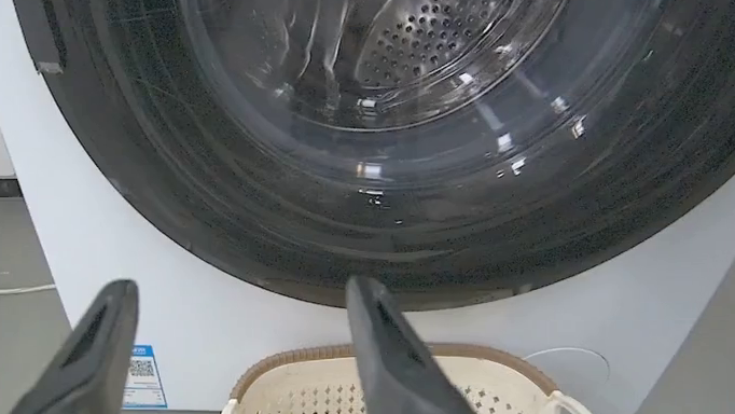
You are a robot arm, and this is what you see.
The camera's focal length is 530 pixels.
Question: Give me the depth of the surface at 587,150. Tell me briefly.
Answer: The camera is 408 mm from the surface at 587,150.

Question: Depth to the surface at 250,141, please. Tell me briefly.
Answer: The camera is 403 mm from the surface at 250,141.

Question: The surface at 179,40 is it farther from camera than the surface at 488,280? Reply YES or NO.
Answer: NO

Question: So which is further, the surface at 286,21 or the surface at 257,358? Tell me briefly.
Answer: I'd go with the surface at 257,358.

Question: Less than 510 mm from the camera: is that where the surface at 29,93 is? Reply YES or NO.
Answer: YES

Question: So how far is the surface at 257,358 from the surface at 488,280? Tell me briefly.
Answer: The distance is about 244 mm.

